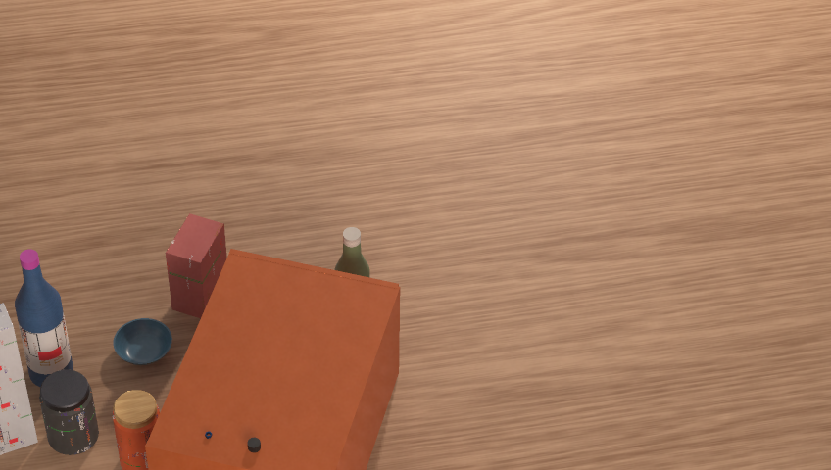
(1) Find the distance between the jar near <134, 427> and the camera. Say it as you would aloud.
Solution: Three hundred twenty-one centimetres.
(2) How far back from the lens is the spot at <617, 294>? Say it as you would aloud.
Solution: Three hundred sixty centimetres.
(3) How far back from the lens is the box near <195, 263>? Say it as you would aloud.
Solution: Three hundred forty-three centimetres.
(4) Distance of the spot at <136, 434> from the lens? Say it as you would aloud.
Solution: Three hundred twenty-two centimetres.
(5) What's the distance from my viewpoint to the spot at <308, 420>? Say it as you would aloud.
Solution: Three hundred twelve centimetres.
